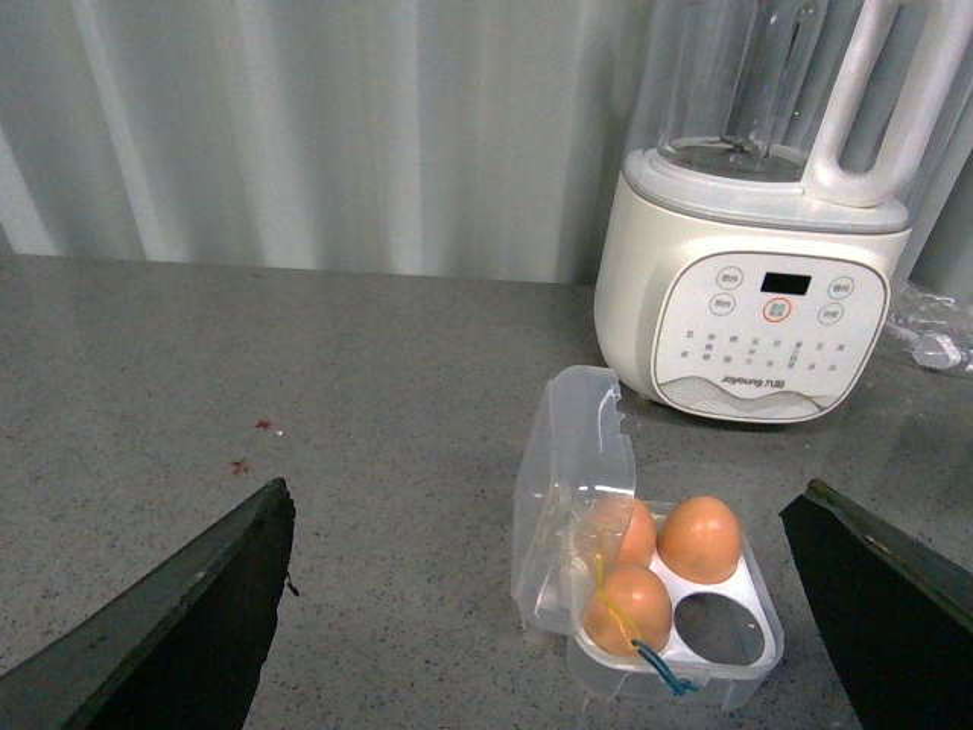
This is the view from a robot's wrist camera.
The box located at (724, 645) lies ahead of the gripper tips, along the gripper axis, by 107 millimeters.
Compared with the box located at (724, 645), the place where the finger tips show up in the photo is higher.
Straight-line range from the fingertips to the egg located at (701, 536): 247 millimeters.
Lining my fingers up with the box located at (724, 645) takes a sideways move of 105 millimeters to the right.
